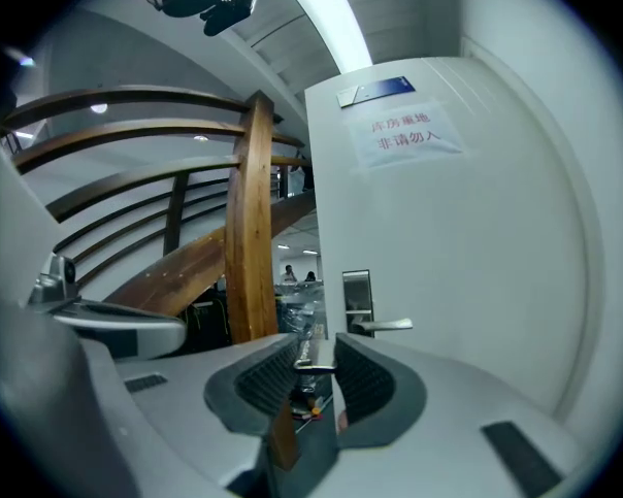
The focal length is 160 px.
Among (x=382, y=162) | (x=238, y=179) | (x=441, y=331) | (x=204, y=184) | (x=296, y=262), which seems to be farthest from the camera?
(x=296, y=262)

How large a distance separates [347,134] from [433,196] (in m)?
0.32

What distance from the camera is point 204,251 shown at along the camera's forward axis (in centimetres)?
55.5

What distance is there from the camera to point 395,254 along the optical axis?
33.8 cm

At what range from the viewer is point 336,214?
0.42 m

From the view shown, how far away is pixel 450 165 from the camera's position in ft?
0.94

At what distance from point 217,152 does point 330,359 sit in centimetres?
269.4

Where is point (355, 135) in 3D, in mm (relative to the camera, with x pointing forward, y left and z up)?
(416, -133, 355)

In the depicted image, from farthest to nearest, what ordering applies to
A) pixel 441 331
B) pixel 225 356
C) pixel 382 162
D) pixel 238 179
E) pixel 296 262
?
pixel 296 262 → pixel 238 179 → pixel 382 162 → pixel 441 331 → pixel 225 356

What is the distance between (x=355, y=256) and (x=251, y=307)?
0.42m

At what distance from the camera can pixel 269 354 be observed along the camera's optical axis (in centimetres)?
6.9

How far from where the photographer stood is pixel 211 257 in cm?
57.8

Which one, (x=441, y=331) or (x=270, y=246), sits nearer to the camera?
(x=441, y=331)

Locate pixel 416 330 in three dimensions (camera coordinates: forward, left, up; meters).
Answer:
(0.292, -0.242, -0.188)

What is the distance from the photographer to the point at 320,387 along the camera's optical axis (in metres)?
0.96

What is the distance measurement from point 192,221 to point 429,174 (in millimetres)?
2130

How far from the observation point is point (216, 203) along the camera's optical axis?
1876mm

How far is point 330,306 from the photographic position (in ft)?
1.30

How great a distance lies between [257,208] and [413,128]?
0.63 m

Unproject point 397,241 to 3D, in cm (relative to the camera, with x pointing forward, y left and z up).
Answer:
(33.9, -20.4, 1.8)

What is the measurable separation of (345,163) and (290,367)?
485 mm

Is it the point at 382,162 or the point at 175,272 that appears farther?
the point at 175,272

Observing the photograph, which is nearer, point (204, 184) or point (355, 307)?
point (355, 307)
